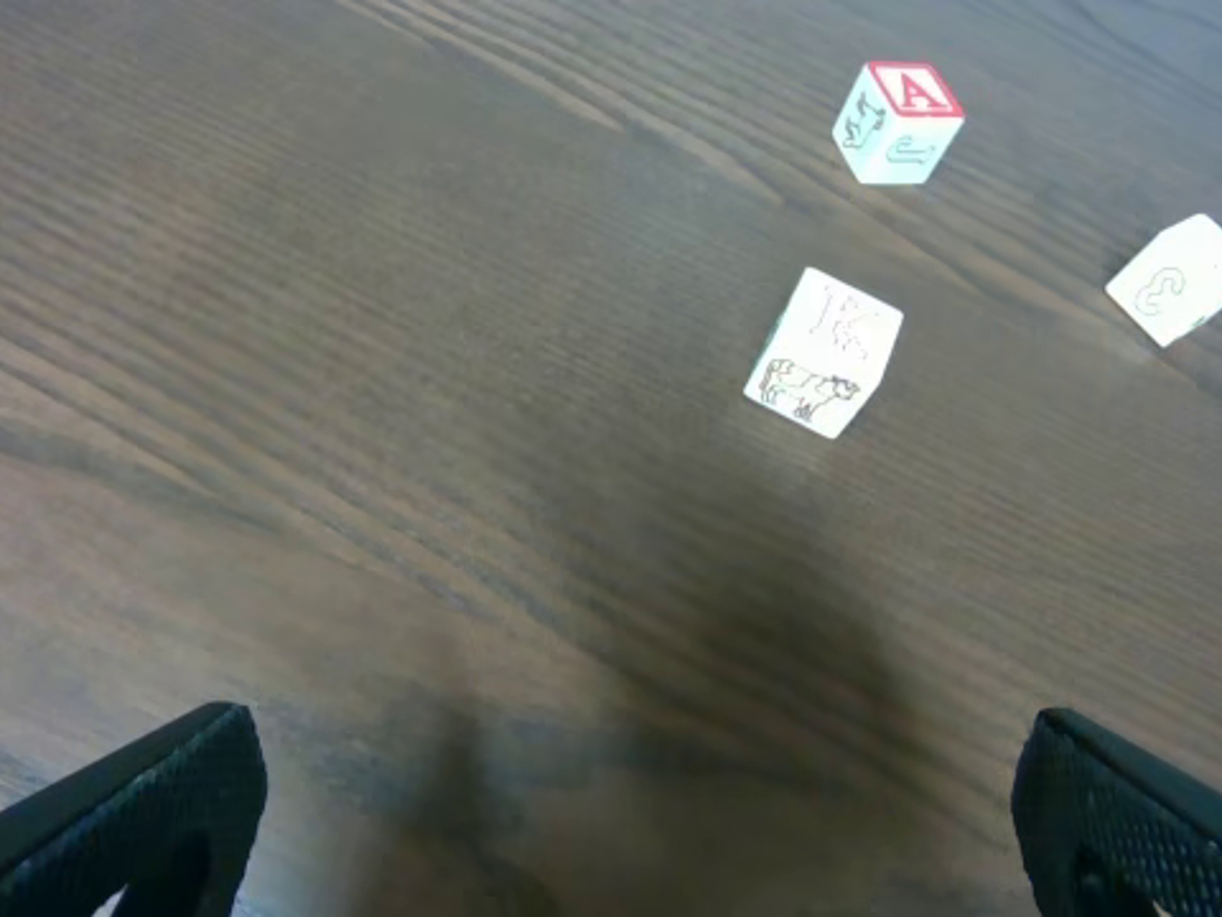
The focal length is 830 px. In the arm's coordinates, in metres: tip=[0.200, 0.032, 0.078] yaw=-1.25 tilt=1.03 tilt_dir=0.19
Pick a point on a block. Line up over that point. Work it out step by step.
Block: pixel (821, 368)
Where the gripper would land: (529, 848)
Offset right in the picture ~ 0.065 m
Offset up in the picture ~ 0.115 m
Picture right, in the arm's axes = (cos(yaw), sin(yaw)) = (cos(-1.25), sin(-1.25)) = (0.315, -0.949)
Picture up, in the arm's axes = (-sin(yaw), cos(yaw)) = (0.949, 0.315)
Move = offset right * picture right + offset up * picture up = 0.065 * (0.315, -0.949) + 0.115 * (0.949, 0.315) = (0.130, -0.025) m
New position = tip + move = (0.200, 0.032) + (0.130, -0.025) = (0.330, 0.007) m
Length of the move = sqrt(0.130**2 + (-0.025)**2) = 0.132 m
Already lined up (within 0.02 m)? 0.132 >= 0.02, so no
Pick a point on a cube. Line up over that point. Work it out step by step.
Cube: pixel (1195, 268)
Where the gripper would land: (529, 848)
Offset right in the picture ~ 0.209 m
Offset up in the picture ~ 0.182 m
Picture right, in the arm's axes = (cos(yaw), sin(yaw)) = (cos(-1.25), sin(-1.25)) = (0.315, -0.949)
Picture up, in the arm's axes = (-sin(yaw), cos(yaw)) = (0.949, 0.315)
Move = offset right * picture right + offset up * picture up = 0.209 * (0.315, -0.949) + 0.182 * (0.949, 0.315) = (0.239, -0.141) m
New position = tip + move = (0.200, 0.032) + (0.239, -0.141) = (0.439, -0.109) m
Length of the move = sqrt(0.239**2 + (-0.141)**2) = 0.277 m
Already lined up (within 0.02 m)? 0.277 >= 0.02, so no
